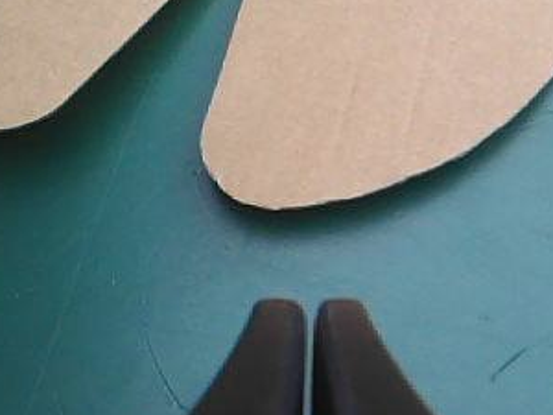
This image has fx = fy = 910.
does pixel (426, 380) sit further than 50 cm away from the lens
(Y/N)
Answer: N.
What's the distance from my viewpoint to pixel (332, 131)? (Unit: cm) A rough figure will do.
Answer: 22 cm.
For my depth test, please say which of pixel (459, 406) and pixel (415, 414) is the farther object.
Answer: Pixel (459, 406).
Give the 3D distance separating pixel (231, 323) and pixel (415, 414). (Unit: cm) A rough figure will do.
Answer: 12 cm.
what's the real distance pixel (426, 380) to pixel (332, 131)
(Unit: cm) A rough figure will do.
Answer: 6 cm.
